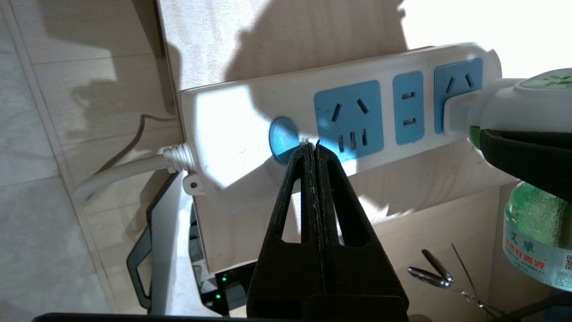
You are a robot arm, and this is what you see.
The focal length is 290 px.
The straight-line distance between the spot at (215, 161) and the round blue button near (284, 138) is 32 millimeters.
The spot at (523, 262) appears at a camera distance of 133 millimeters.
Of the spot at (167, 261) and the spot at (463, 104), the shallower in depth is the spot at (463, 104).
Between the spot at (135, 129) and the round blue button near (284, 138), the nearer to the camera turns out to be the round blue button near (284, 138).
The straight-line distance between the spot at (259, 40) and the spot at (523, 262) is 161 millimeters.
